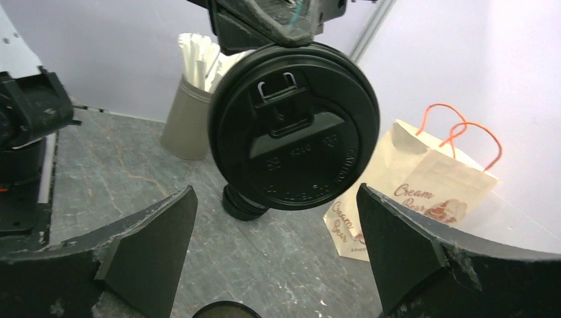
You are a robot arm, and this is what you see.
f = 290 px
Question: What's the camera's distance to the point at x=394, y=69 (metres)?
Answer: About 0.815m from the camera.

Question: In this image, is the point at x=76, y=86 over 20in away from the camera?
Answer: Yes.

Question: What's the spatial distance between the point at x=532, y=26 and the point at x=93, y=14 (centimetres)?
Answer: They're about 89.1cm apart.

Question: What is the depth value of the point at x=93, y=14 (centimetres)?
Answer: Roughly 55.7cm.

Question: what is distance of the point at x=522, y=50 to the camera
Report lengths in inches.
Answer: The camera is 23.5in from the point at x=522, y=50.

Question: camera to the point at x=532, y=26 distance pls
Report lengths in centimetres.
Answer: The depth is 59.0cm.

